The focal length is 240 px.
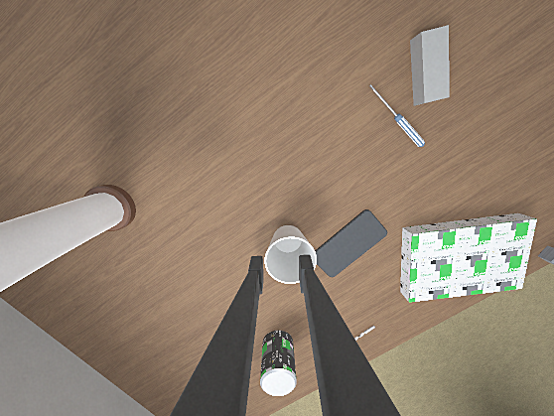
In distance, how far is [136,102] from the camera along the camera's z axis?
0.437 meters

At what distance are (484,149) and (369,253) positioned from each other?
0.974 ft

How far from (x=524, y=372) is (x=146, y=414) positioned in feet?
8.817

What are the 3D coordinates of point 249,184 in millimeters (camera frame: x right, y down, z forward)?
(-51, -45, 474)

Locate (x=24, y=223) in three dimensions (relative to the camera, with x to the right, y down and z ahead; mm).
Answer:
(-300, 20, 296)

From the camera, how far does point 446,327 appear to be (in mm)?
1661

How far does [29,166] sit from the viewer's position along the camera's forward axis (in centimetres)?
46.6

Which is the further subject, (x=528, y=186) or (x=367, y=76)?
(x=528, y=186)

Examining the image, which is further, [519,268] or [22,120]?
[519,268]

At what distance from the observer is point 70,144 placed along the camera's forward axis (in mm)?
455

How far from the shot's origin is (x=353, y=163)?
46.4cm

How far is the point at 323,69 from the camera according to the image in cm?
42.2

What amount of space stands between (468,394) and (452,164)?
243.7cm

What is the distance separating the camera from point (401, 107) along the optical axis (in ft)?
1.435

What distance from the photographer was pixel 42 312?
0.551 meters

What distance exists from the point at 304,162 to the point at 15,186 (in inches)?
21.79
